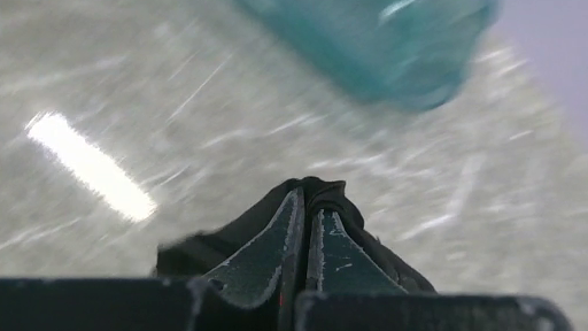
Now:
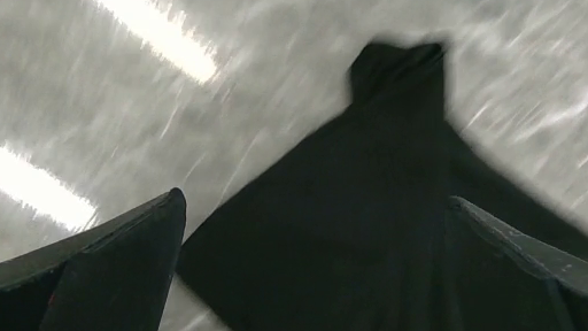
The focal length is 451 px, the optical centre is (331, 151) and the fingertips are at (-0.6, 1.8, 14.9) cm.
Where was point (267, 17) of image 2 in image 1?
[221, 147]
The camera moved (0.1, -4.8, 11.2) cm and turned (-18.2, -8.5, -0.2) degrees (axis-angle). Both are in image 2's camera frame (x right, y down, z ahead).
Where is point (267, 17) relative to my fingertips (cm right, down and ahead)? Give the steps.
In image 1: (221, 147)
Lens distortion: small
With the camera's turn undone = (221, 147) rotated by (18.2, 8.5, 0.2) degrees = (287, 0)
Shift in x = 287 - 267 = 20 px
Pixels from centre = 287 - 331 = -44 px
Depth = (focal length * move right - pixels from centre * move ahead) / shift = (451 * 0.1 - (-44) * 11.2) / 20 = (45.1 - (-492.8)) / 20 = 537.9 / 20 = 26.9 cm
Right of the camera = (x - centre x) * depth / focal length = (267 - 331) * 26.9 / 451 = -3.8 cm
Down from the camera = (y - centre y) * depth / focal length = (17 - 151) * 26.9 / 451 = -8.0 cm
Offset = (right, down, depth) - fingertips = (-3.8, -8.0, 26.9) - (-0.6, 1.8, 14.9) = (-3.2, -9.8, 12.0) cm
If I closed now, would that point be between the fingertips? no
